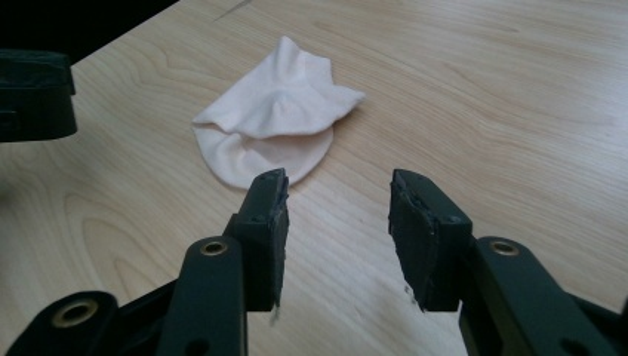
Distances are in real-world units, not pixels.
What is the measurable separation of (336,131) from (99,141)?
16.8 centimetres

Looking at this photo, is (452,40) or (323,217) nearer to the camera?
(323,217)

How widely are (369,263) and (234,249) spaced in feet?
0.310

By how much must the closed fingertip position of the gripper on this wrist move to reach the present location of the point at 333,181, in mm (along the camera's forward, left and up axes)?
(65, -2, 4)

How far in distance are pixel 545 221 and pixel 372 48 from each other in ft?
0.530

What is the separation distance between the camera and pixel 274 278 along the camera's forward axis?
2.92 inches

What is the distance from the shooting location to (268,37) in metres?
0.269

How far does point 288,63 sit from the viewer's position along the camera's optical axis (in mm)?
216

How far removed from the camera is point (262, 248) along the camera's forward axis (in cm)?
7.2

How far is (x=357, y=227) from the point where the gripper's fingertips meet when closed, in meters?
0.052

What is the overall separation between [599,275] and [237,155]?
0.180 m

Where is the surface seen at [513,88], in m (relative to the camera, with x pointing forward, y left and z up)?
(0.197, -0.123, 0.055)

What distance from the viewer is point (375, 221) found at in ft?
0.524

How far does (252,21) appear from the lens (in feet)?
0.943

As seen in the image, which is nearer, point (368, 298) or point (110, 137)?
point (368, 298)

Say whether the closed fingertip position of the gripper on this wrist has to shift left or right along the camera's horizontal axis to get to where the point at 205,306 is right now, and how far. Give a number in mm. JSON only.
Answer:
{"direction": "left", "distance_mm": 27}

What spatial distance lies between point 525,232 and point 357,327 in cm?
8.7

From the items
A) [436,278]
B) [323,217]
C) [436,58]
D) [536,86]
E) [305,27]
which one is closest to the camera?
[436,278]

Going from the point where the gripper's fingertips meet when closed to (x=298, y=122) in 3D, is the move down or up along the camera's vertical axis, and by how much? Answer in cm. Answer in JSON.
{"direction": "up", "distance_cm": 3.6}

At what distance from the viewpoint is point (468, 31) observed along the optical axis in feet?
0.770

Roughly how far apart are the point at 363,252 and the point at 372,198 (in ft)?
0.099

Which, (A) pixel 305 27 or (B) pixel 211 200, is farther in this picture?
(A) pixel 305 27

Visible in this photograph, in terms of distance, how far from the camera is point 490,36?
0.228 m

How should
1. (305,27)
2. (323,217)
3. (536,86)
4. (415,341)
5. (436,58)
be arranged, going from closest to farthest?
(415,341)
(323,217)
(536,86)
(436,58)
(305,27)

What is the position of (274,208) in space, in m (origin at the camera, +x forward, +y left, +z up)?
(0.079, 0.009, -0.008)

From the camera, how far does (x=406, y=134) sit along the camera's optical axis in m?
0.188

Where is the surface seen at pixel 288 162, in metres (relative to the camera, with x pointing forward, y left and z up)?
(0.182, 0.014, 0.009)
